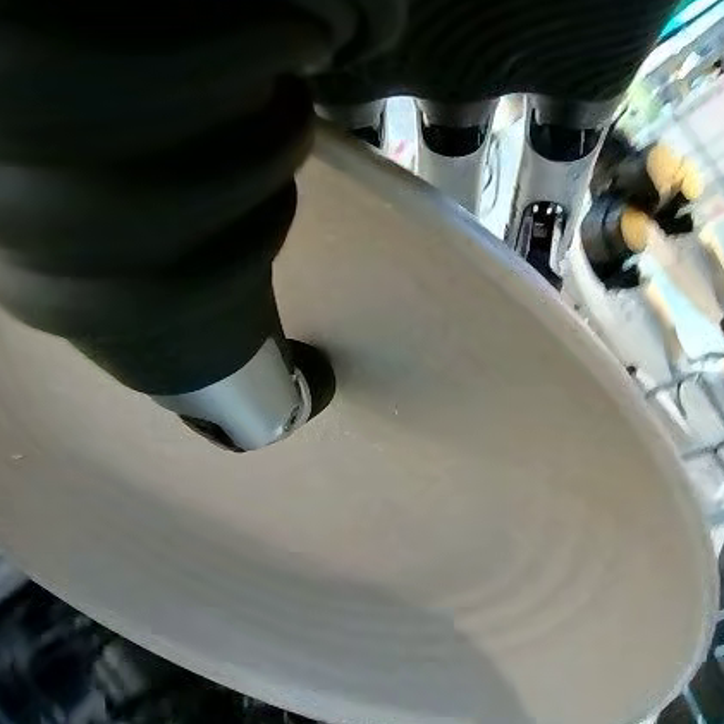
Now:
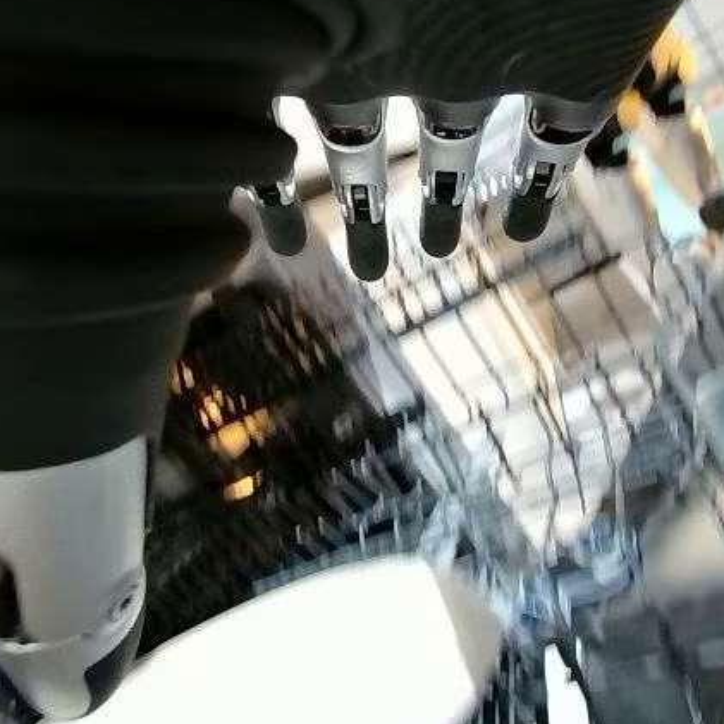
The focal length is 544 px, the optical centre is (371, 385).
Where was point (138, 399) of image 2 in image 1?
on the gripper
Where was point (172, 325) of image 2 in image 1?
on the gripper
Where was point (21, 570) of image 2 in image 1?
moved
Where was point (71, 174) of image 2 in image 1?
on the gripper
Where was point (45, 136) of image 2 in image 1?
on the gripper
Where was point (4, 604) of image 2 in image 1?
on the gripper
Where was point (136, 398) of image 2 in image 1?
on the gripper
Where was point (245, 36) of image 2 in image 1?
on the gripper
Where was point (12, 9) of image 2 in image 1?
on the gripper
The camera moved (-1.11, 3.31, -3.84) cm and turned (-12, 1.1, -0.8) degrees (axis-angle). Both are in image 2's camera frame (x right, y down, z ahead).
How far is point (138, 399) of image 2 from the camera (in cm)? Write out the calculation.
Same point in image 1: it moves with the camera, so can't triangulate
Estimated depth ≈ 7.0 cm
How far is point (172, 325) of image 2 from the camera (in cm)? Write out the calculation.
Same point in image 1: it moves with the camera, so can't triangulate
Estimated depth ≈ 6.8 cm
